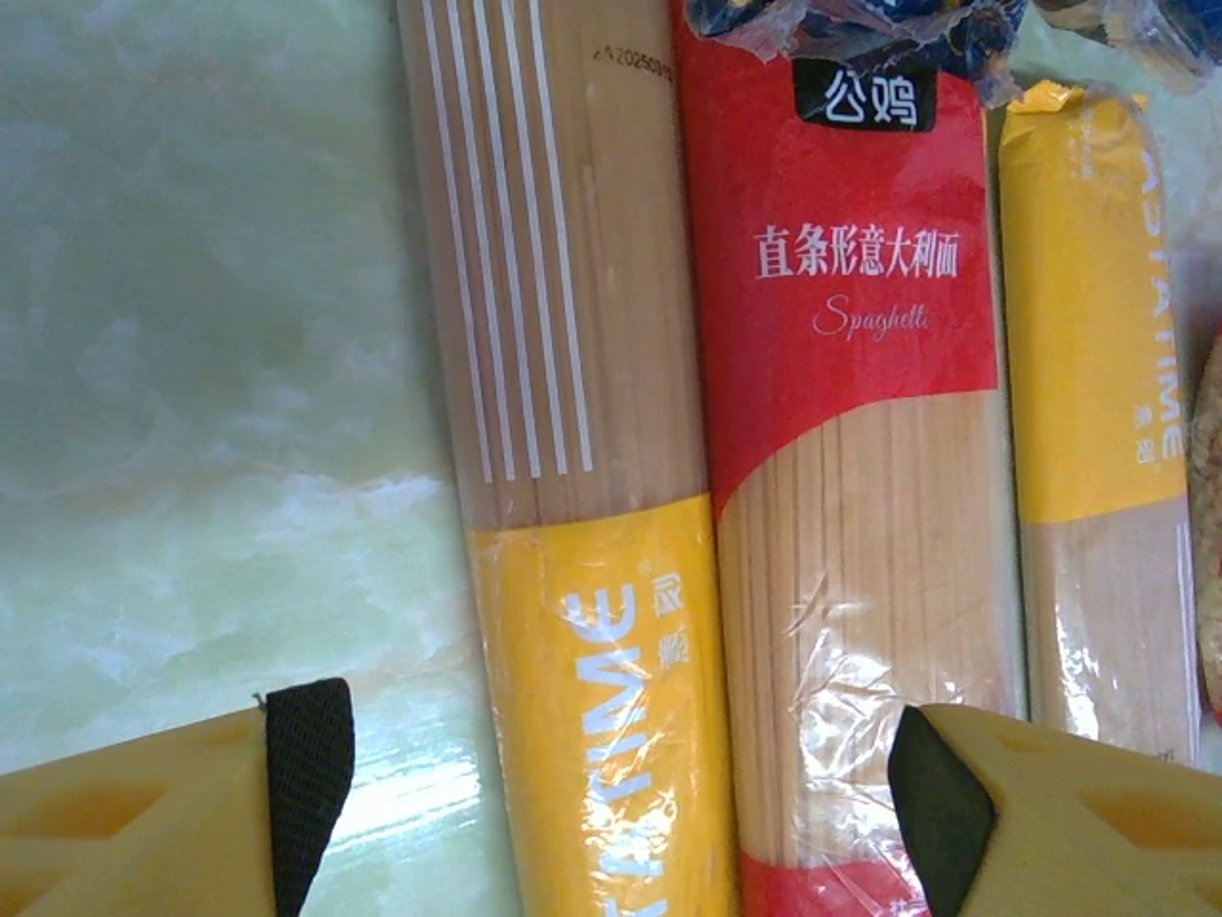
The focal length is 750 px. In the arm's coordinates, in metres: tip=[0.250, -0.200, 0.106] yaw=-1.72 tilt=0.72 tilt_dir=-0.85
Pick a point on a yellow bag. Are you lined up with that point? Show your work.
Yellow bag: at (575, 575)
Spot straight below the gripper: (424, 588)
Gap right in the image ≈ 0.026 m
Gap up in the image ≈ 0.006 m
Image right, in the arm's axes = (cos(yaw), sin(yaw)) = (cos(-1.72), sin(-1.72)) = (-0.149, -0.989)
Image up, in the arm's axes = (-sin(yaw), cos(yaw)) = (0.989, -0.149)
Move = gap right × image right + gap up × image up = 0.026 × (-0.149, -0.989) + 0.006 × (0.989, -0.149) = (0.002, -0.027) m
Goal = tip + move = (0.250, -0.200) + (0.002, -0.027) = (0.252, -0.227) m
Distance to move = √(0.002² + (-0.027)²) = 0.027 m
Lined up (within 0.02 m)? 0.027 ≥ 0.02, so no
